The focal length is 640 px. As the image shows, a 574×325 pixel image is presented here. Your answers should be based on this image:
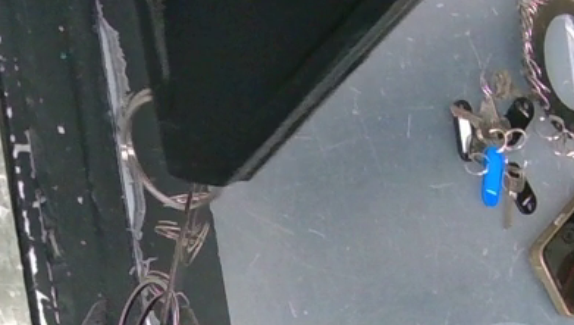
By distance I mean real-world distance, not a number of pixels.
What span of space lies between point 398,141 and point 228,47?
41.1 centimetres

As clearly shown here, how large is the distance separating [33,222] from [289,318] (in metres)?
0.18

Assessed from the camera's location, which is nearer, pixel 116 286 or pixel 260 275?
pixel 116 286

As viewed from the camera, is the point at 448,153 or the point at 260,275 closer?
the point at 260,275

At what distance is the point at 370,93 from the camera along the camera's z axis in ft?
1.59

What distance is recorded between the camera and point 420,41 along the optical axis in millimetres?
520

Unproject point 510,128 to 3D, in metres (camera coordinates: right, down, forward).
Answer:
(0.178, -0.025, 0.559)

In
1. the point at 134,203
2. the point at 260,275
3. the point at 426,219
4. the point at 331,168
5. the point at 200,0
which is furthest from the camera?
the point at 426,219

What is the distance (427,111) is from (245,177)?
42.7cm

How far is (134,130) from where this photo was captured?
14.73 inches

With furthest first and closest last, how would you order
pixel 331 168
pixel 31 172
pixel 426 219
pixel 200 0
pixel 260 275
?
pixel 426 219 → pixel 331 168 → pixel 260 275 → pixel 31 172 → pixel 200 0

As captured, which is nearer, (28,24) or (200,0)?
(200,0)

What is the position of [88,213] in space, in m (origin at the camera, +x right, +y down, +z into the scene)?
(-0.113, 0.029, 0.351)

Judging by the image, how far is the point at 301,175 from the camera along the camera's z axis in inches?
17.27

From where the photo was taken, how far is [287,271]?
0.42m

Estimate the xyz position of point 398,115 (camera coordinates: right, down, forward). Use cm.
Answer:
(8.0, -3.3, 49.7)

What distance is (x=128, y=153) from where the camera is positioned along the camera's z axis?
1.209 ft

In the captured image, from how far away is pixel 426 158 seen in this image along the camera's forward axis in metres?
0.51

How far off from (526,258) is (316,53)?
0.52 metres

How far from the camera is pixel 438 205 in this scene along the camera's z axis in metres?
0.51

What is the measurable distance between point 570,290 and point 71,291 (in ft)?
1.40

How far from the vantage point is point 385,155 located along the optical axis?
48.4 cm
